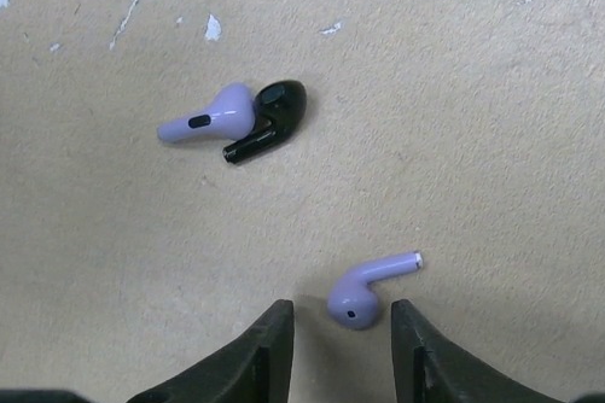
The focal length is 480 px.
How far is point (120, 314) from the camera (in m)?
0.165
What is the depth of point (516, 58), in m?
0.136
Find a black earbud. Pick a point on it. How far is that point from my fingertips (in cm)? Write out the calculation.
Where the fingertips would meet: at (342, 311), depth ≈ 15.0 cm
Black earbud: at (268, 115), depth ≈ 13.6 cm
Forward = object depth − fingertip depth = 13.6 − 15.0 = -1.4 cm
Right of the fingertips ≈ -2.1 cm
Down from the fingertips ≈ -5.8 cm
Total distance = √(forward² + right² + down²) = √((-1.4)² + (-2.1)² + (-5.8)²) = 6.3 cm
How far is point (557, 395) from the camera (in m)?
0.152
